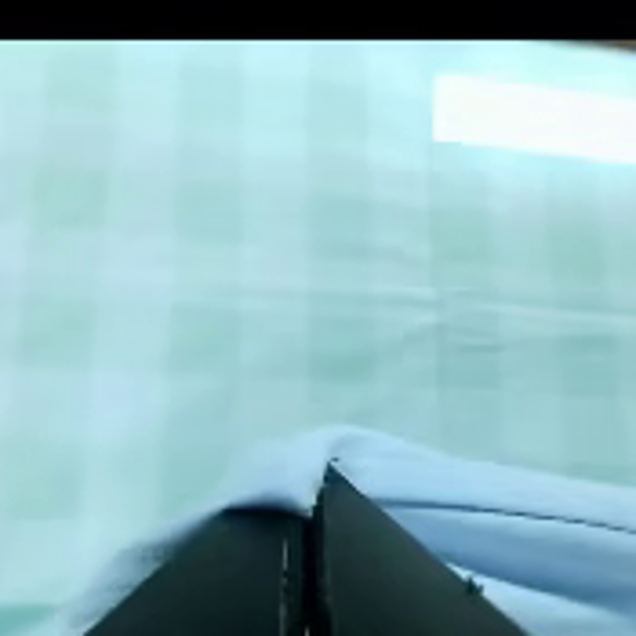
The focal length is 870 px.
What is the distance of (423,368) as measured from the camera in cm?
49.8

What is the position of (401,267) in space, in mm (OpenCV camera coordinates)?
(49, -30, 518)

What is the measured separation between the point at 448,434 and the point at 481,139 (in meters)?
0.196

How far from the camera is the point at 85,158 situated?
49.5cm

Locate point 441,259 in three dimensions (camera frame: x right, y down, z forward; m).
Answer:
(0.074, -0.035, 0.526)

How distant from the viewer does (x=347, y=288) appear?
19.89 inches

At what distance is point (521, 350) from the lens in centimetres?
51.7

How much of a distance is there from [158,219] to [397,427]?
17.7 centimetres

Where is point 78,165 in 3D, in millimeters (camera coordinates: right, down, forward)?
(-134, -85, 492)

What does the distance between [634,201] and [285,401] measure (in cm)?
27.3

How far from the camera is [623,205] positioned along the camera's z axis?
0.569 m

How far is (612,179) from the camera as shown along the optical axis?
1.882 feet

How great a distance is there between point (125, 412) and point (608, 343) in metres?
0.290

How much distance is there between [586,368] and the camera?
1.713 feet

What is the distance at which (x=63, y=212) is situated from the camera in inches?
18.92

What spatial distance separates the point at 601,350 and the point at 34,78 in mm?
369

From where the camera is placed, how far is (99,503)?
430 millimetres

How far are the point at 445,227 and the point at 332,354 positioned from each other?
11.2cm
